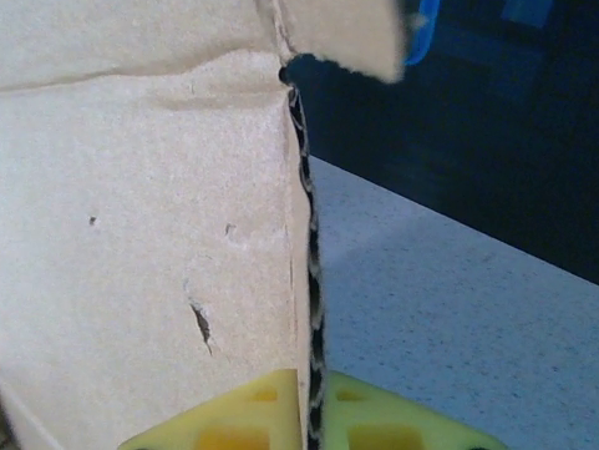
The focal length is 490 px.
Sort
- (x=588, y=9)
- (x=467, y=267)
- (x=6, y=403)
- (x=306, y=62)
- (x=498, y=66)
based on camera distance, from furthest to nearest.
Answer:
(x=306, y=62) → (x=467, y=267) → (x=498, y=66) → (x=588, y=9) → (x=6, y=403)

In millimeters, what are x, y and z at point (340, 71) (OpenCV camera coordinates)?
(43, -160, 505)

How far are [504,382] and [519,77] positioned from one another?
24.7 cm

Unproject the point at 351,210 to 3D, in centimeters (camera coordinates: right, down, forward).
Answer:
(5.5, -1.6, 51.7)

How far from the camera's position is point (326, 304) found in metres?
0.420

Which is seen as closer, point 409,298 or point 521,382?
point 521,382

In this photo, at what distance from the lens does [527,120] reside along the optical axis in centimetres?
41.7

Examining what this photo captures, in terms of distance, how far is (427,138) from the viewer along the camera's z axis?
1.586ft

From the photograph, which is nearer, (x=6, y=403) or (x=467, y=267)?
(x=6, y=403)

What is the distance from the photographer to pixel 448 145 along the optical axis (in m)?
0.474

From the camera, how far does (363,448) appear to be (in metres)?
0.072

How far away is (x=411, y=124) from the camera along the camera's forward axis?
487 mm

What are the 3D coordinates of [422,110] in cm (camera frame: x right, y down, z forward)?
(12.0, -11.2, 47.2)

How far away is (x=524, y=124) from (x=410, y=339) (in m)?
0.211

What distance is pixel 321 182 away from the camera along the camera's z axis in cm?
55.0

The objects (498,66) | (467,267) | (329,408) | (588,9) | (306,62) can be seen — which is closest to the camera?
(329,408)

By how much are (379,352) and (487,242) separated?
18.2 centimetres

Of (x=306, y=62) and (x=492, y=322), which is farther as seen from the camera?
(x=306, y=62)

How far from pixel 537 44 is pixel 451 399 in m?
0.284

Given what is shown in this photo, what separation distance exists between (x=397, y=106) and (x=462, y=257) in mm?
162

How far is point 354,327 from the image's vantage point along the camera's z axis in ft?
1.332

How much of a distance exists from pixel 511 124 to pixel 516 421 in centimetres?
24.5

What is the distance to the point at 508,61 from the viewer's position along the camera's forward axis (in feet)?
1.314
